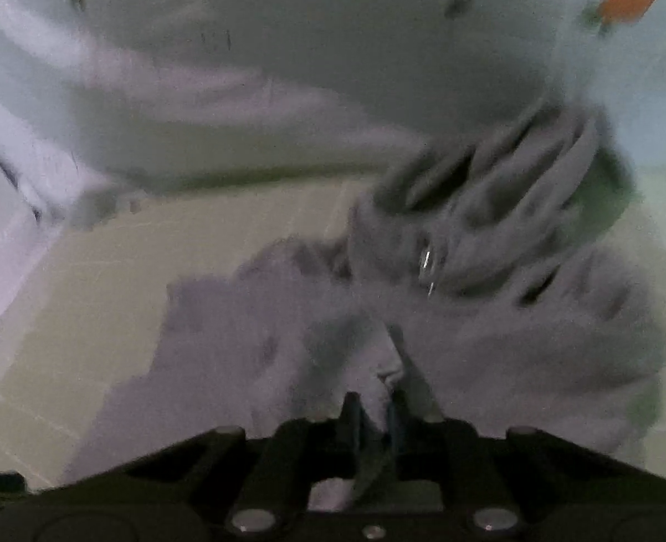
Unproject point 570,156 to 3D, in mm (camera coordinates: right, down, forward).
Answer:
(138, -71, 207)

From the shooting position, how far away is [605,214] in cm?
24.1

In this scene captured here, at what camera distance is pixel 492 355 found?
16.4cm

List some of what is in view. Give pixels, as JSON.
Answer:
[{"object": "grey garment", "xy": [480, 314]}]

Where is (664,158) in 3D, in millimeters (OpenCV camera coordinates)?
(254, -95, 235)

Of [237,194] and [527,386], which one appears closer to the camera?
[527,386]

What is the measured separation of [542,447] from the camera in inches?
2.72

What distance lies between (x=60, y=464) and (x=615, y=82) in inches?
19.01

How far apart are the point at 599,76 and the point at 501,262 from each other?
0.15 metres

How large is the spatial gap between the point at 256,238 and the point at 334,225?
0.07 metres

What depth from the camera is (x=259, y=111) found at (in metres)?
0.33

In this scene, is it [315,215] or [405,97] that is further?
[315,215]

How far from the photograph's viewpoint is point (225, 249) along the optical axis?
0.36 metres

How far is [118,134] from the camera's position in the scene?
1.343 feet

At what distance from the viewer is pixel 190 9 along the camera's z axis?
0.27m

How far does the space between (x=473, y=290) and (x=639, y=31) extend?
203 mm

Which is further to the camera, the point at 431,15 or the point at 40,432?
the point at 40,432

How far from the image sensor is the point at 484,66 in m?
0.23
